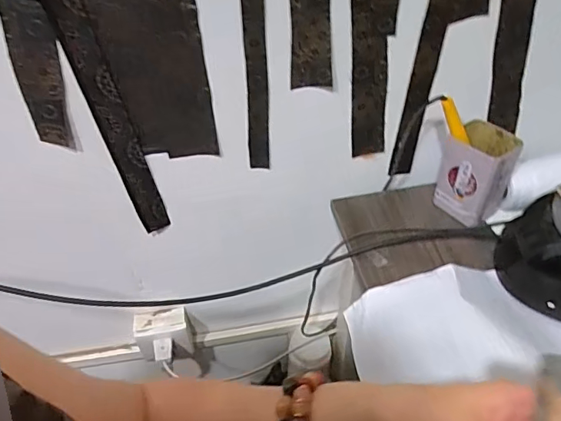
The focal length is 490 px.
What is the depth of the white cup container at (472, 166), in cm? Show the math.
Opposite edges: (491, 123), (454, 218)
True size: about 13.2 cm
Size in pixels = sqrt((491 - 454)^2 + (218 - 123)^2) = 102 px
Distance = focal length * true size / size in pixels = 490 * 13.2 / 102 = 63.4 cm
